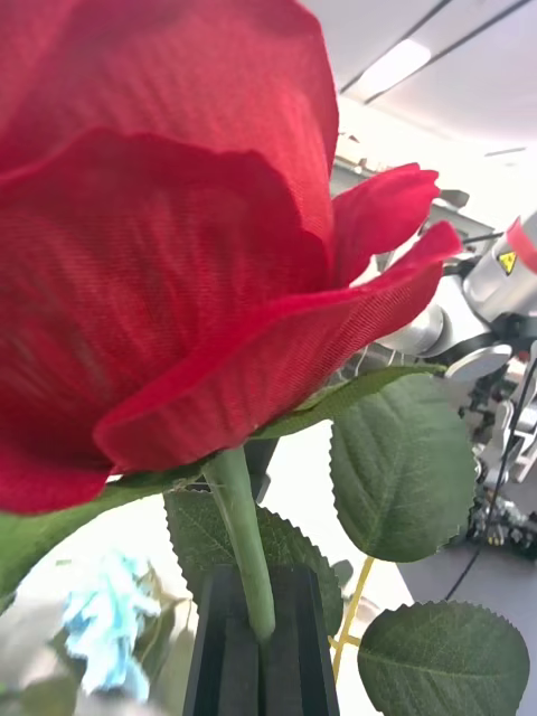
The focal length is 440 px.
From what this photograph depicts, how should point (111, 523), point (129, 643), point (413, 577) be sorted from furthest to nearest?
point (413, 577), point (111, 523), point (129, 643)

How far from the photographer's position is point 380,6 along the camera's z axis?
10.625 feet

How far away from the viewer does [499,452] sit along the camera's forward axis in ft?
7.199

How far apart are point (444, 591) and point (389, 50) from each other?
4136mm

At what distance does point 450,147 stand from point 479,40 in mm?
1514

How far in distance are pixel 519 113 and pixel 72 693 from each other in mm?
4821

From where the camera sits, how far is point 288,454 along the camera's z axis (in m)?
0.818

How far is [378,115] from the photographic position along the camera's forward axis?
4796 millimetres

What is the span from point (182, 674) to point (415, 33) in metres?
4.302

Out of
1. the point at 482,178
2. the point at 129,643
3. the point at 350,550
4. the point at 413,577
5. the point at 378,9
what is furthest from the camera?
the point at 482,178

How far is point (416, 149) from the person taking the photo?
467.5cm

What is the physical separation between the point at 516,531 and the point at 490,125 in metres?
3.850

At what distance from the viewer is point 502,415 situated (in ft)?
7.195

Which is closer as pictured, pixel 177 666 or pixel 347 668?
pixel 177 666

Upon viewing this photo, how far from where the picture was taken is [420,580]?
178.4 centimetres

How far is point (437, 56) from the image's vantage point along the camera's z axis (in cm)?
351.9

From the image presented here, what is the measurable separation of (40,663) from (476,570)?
206.7cm

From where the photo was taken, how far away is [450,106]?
418.9cm

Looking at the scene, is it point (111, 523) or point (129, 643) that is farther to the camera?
point (111, 523)

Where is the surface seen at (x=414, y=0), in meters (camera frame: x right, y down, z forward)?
(1.044, -2.520, 3.051)

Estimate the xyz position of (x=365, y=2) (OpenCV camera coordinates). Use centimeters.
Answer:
(74.6, -267.9, 326.3)

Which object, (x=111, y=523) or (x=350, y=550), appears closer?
(x=111, y=523)

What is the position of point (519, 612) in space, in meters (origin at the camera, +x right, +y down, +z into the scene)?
(1.033, 1.039, 1.767)
